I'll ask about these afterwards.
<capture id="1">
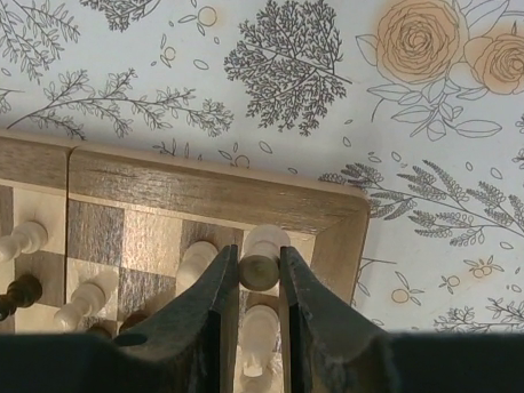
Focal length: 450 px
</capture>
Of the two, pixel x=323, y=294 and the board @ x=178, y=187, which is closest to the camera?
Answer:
Pixel x=323, y=294.
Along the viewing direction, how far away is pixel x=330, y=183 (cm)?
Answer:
22.1 centimeters.
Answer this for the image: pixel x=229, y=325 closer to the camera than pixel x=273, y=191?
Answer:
Yes.
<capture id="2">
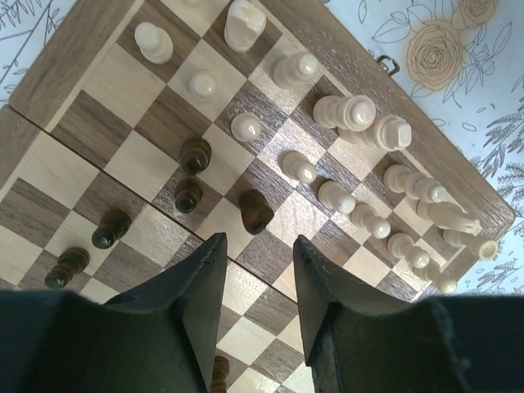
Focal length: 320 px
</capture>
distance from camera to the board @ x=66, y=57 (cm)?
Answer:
15.6 centimeters.
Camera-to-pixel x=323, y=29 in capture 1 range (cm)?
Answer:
20.9 centimeters.
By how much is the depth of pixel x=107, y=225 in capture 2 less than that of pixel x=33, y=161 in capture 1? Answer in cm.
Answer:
5.3 centimeters.
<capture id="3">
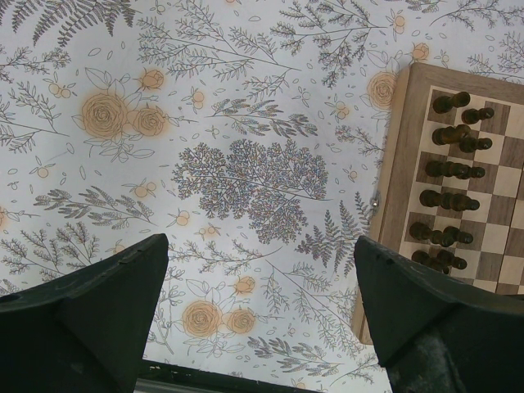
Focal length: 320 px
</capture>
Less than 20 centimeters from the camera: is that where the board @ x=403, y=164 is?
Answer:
No.
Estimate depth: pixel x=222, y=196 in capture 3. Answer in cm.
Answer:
31.8 centimeters.
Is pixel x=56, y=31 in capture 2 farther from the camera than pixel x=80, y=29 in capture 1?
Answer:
No.
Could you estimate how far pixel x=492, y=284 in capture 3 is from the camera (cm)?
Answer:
34.2 centimeters.
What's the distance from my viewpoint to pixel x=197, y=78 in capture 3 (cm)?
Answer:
30.4 centimeters.
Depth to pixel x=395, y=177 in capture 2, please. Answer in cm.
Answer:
18.9 centimeters.
